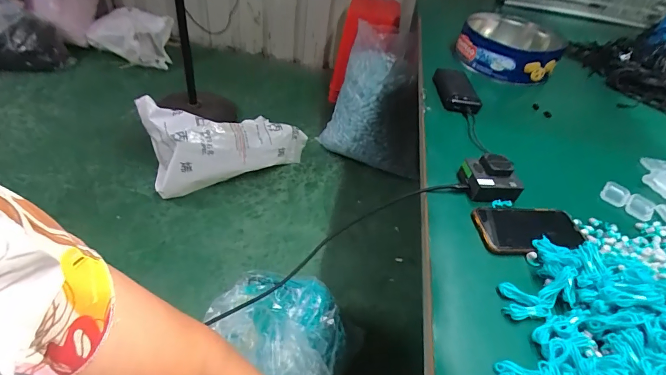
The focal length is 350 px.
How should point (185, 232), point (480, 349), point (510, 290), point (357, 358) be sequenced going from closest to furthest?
1. point (480, 349)
2. point (510, 290)
3. point (357, 358)
4. point (185, 232)

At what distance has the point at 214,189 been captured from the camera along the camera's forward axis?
1593mm

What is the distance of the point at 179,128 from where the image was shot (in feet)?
4.767

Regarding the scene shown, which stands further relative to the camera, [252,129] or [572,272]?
[252,129]

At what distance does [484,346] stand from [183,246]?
4.011 ft

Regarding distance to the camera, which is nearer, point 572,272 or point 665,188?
point 572,272

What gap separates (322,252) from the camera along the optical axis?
137.9 cm

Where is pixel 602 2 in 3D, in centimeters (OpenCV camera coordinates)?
(109.6, -75.5, 142.5)

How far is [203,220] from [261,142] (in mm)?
427

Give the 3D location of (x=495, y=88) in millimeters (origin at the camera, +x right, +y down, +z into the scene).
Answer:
(403, -246, 871)

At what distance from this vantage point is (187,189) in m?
1.524

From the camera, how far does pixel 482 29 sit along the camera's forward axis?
1.015m

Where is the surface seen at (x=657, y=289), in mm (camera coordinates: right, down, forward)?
(360, 113, 388)

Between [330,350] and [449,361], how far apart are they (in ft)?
1.967

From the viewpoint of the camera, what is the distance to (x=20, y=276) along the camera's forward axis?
0.557ft

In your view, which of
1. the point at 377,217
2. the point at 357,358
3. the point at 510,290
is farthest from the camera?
the point at 377,217

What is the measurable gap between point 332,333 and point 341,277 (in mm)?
411

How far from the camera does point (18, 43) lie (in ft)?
6.873

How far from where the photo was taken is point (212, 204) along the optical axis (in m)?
1.531

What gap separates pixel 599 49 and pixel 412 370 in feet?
3.990

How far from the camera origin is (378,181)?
1777 mm

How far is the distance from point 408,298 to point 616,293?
90.9 centimetres

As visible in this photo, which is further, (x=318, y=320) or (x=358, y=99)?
(x=358, y=99)
